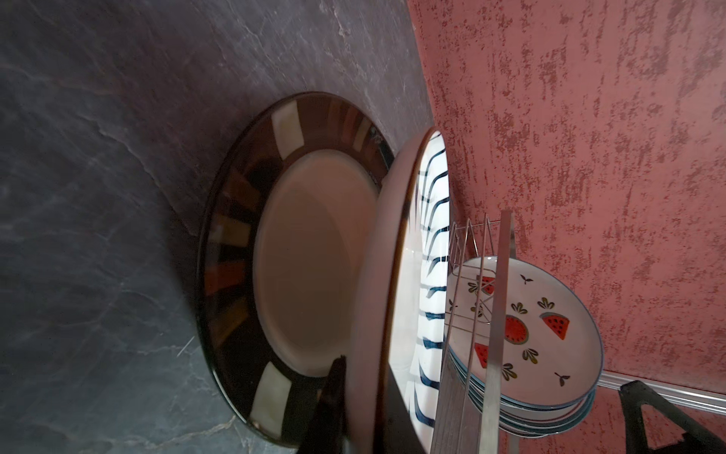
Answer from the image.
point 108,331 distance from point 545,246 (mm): 679
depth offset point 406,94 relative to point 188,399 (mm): 228
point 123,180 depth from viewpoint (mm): 106
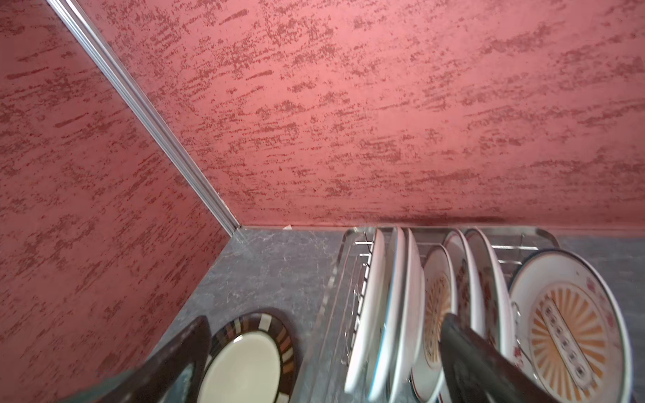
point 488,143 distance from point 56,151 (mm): 800
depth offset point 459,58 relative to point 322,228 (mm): -338
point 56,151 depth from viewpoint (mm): 456
